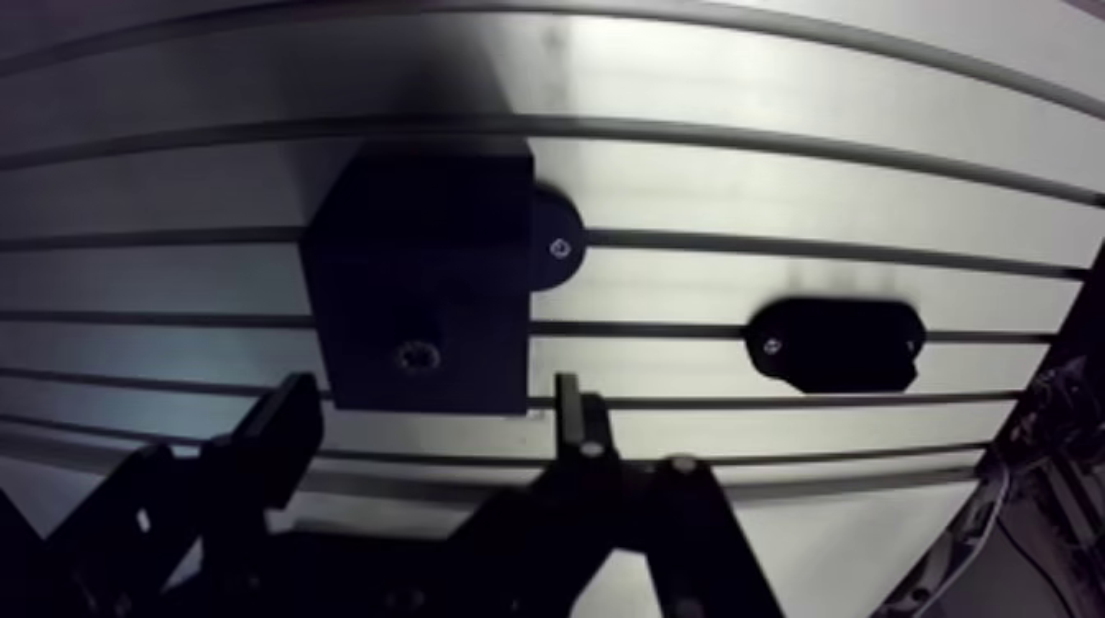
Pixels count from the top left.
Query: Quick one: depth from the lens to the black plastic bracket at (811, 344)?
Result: about 28.2 centimetres
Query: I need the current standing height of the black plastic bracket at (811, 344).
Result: about 3.4 centimetres
